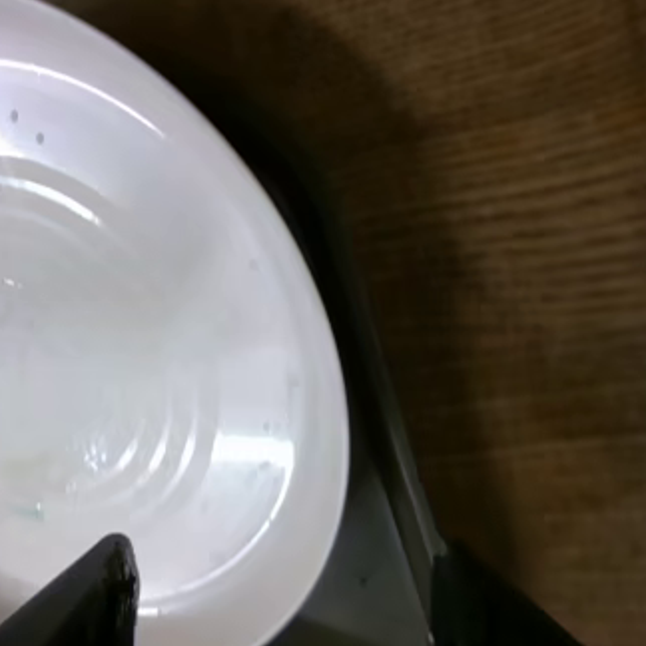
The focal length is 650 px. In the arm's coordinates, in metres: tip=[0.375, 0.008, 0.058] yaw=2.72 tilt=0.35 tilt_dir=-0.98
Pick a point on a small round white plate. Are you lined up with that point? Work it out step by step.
Small round white plate: pixel (52, 423)
Spot straight below the gripper: (365, 409)
Gap right in the image ≈ -0.085 m
Gap up in the image ≈ -0.012 m
Image right, in the arm's axes = (cos(yaw), sin(yaw)) = (cos(2.72), sin(2.72)) = (-0.912, 0.409)
Image up, in the arm's axes = (-sin(yaw), cos(yaw)) = (-0.409, -0.912)
Move = gap right × image right + gap up × image up = -0.085 × (-0.912, 0.409) + (-0.012) × (-0.409, -0.912) = (0.082, -0.024) m
New position = tip + move = (0.375, 0.008) + (0.082, -0.024) = (0.457, -0.016) m
Distance to move = √(0.082² + (-0.024)²) = 0.085 m
Lined up (within 0.02 m)? 0.085 ≥ 0.02, so no
